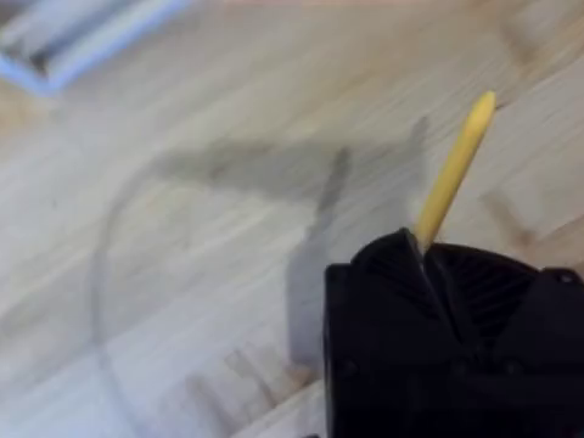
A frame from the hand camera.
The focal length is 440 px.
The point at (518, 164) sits 0.287m from the camera.
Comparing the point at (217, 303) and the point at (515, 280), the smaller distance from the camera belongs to the point at (515, 280).
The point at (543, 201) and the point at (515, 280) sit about 0.160m from each other.
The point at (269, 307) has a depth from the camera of 0.284m.
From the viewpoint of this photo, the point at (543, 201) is 0.287m away.
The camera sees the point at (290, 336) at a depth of 0.284m.
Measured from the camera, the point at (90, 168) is 0.280m away.
